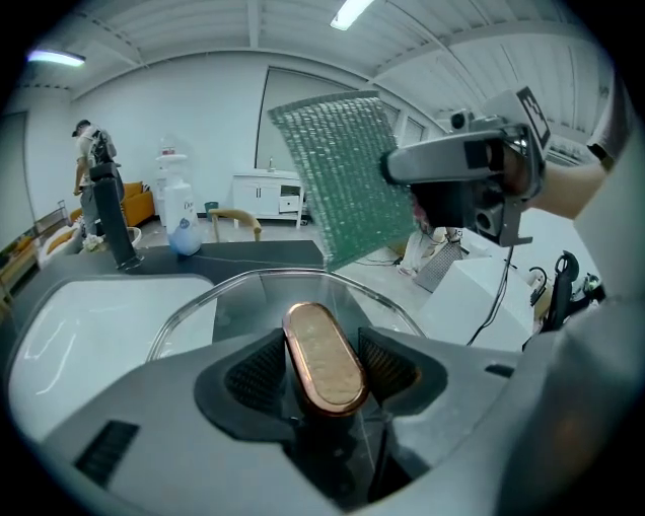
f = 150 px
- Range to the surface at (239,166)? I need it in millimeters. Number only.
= 2054
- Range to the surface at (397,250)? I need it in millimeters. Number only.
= 2301
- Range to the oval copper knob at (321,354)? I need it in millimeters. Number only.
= 77
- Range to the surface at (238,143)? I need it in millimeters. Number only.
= 1858
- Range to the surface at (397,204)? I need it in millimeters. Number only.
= 127
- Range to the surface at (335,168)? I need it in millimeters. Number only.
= 112
